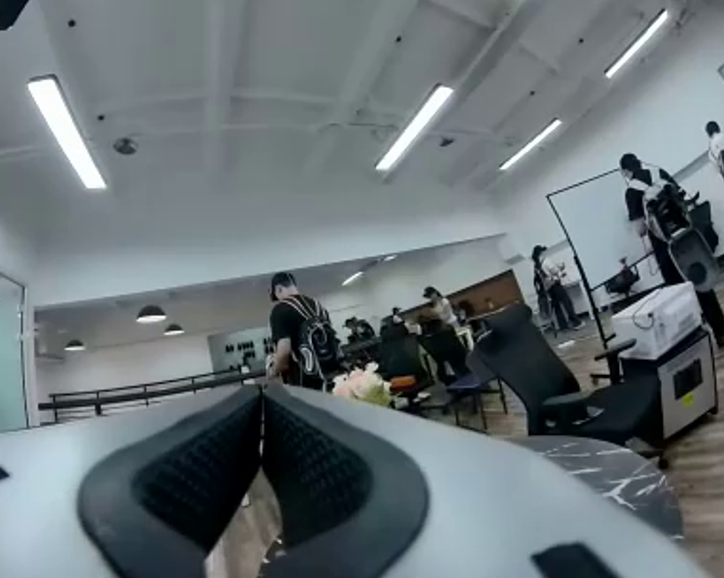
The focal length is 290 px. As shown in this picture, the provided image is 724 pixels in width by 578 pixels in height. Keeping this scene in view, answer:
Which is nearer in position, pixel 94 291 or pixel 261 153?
pixel 94 291

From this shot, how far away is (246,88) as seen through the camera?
2401mm

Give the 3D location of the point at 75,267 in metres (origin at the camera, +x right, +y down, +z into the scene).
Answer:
(-3.288, -0.153, 2.241)

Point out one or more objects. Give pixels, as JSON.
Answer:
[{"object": "table", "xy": [610, 472]}]

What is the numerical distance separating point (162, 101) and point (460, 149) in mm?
4557

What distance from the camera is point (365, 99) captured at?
3076 millimetres

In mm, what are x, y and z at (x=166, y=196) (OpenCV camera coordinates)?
(-2475, -1177, 2963)

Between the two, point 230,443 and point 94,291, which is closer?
point 230,443

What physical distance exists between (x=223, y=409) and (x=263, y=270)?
3559 millimetres

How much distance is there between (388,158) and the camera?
3115mm

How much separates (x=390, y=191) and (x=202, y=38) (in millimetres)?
3662

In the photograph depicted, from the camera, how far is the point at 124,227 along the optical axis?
2624 mm

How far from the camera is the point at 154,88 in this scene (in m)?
1.841

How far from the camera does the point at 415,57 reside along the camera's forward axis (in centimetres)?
268.8

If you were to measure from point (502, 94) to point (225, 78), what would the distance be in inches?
146.95

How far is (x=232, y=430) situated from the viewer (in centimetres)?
8.6

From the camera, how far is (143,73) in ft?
5.382

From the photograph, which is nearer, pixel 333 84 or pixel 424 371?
pixel 333 84
